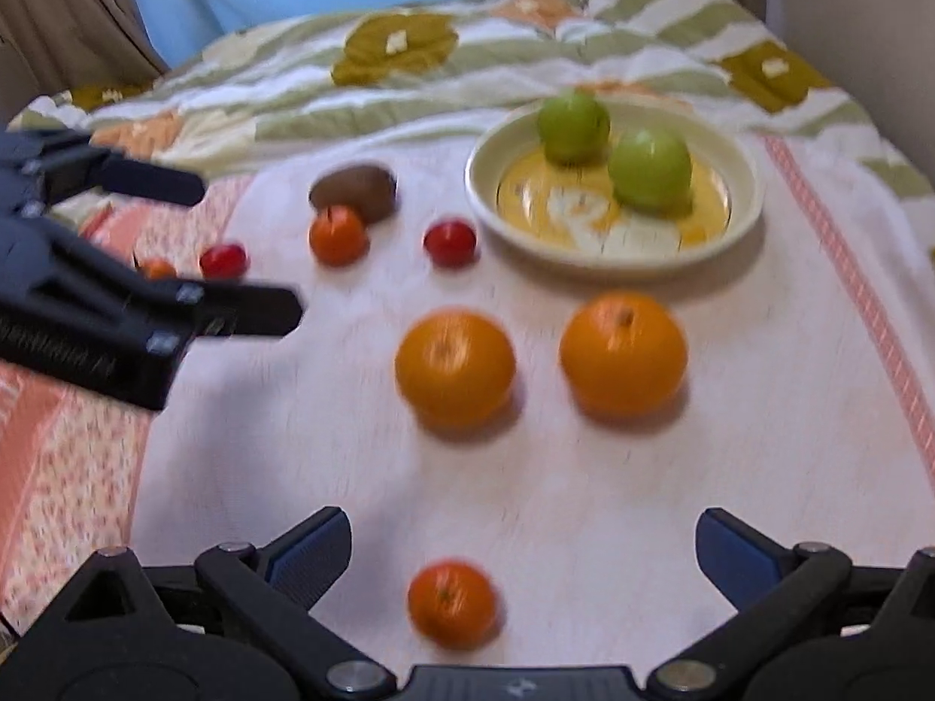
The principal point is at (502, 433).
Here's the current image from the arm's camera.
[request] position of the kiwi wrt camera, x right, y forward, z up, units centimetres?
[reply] (-11.6, 36.7, 13.1)
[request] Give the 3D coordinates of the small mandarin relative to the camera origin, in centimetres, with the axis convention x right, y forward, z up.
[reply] (-11.8, 34.9, 9.5)
